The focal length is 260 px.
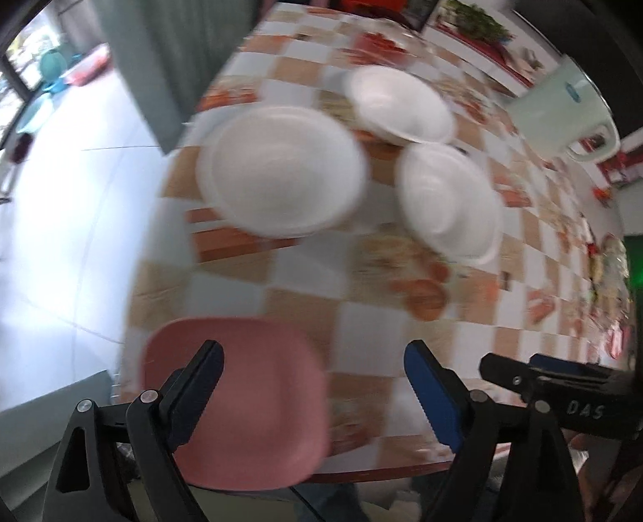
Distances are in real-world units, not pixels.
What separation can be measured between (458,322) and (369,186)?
0.558 ft

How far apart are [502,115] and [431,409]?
1.790 feet

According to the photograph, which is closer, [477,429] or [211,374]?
[477,429]

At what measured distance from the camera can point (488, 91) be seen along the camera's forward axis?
14.31 inches

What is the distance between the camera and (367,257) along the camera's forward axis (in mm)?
234

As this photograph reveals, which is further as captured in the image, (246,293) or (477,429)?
(246,293)

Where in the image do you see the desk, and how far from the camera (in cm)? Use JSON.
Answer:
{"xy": [361, 336], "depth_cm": 21.8}

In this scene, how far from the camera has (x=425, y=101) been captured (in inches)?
10.03

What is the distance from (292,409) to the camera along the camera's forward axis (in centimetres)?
17.8

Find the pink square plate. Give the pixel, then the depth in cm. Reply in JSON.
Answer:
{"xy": [245, 407], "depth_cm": 17.8}

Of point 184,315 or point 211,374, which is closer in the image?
point 211,374

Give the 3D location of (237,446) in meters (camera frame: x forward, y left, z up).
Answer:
(0.165, 0.070, -0.155)

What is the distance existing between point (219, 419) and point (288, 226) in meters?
0.169

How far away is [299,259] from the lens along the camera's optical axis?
22.3 cm

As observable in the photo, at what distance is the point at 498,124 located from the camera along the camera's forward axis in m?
0.337

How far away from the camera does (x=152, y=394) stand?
62 millimetres

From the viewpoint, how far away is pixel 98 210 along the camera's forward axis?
2.325ft

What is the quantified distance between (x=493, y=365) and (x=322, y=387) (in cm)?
12.1

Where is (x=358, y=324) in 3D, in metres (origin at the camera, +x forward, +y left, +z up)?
(0.220, -0.033, -0.055)
